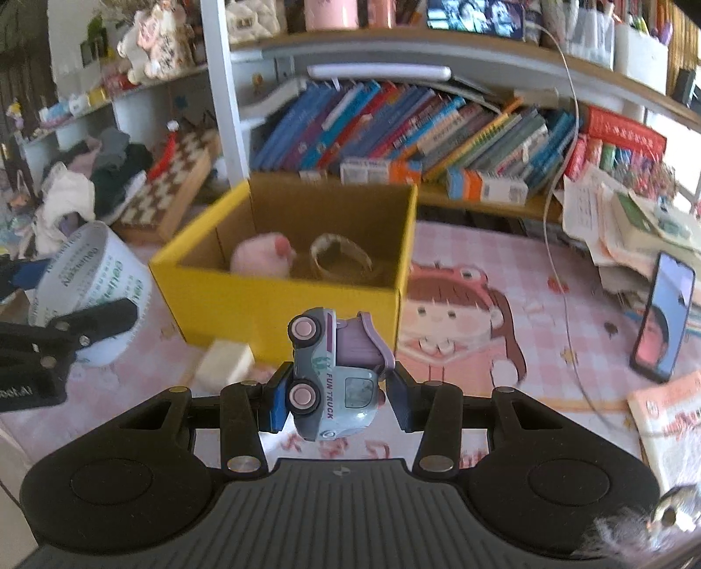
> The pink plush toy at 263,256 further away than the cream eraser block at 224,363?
Yep.
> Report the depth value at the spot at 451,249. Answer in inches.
18.7 inches.
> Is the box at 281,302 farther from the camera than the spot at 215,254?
Nope.
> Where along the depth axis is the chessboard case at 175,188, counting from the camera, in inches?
21.0 inches.
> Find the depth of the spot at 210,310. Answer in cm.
29.0 centimeters.
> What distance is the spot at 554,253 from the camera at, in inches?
18.0 inches.
